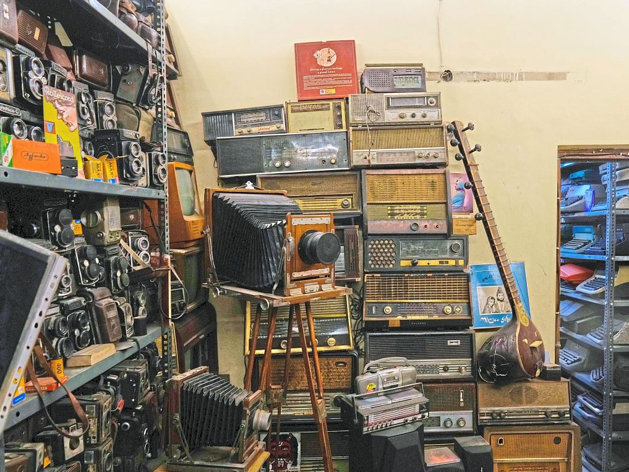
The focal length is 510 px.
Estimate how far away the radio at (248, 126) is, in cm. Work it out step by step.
Edge pixels: (203, 129), (285, 120)
Real size ≈ 40.7 cm
Apparent size = √((285 − 203)² + (129 − 120)²) = 82 px
Depth = focal length × real size / apparent size = 510 × 40.7 / 82 = 253.1 cm
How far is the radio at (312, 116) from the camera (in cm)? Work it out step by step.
Edge pixels: (285, 117), (345, 114)
Real size ≈ 28.1 cm
Apparent size = √((345 − 285)² + (117 − 114)²) = 60 px
Depth = focal length × real size / apparent size = 510 × 28.1 / 60 = 238.8 cm
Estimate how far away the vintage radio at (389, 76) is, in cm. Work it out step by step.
Edge pixels: (360, 78), (426, 78)
Real size ≈ 31.7 cm
Apparent size = 426 − 360 = 66 px
Depth = focal length × real size / apparent size = 510 × 31.7 / 66 = 245.0 cm
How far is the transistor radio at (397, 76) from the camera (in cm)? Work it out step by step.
Edge pixels: (360, 78), (426, 78)
Real size ≈ 31.7 cm
Apparent size = 426 − 360 = 66 px
Depth = focal length × real size / apparent size = 510 × 31.7 / 66 = 245.0 cm
